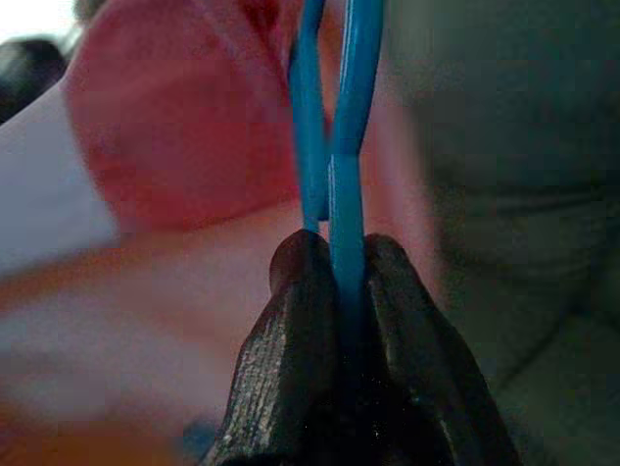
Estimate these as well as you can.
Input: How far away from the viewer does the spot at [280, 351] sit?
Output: 2.4 in
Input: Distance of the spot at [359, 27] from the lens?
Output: 3.0 in
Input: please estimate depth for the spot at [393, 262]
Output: 3.1 in
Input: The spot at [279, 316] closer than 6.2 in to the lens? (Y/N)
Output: Y
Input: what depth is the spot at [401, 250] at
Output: 3.3 in
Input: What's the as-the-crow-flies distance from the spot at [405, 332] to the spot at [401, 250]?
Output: 1.0 in
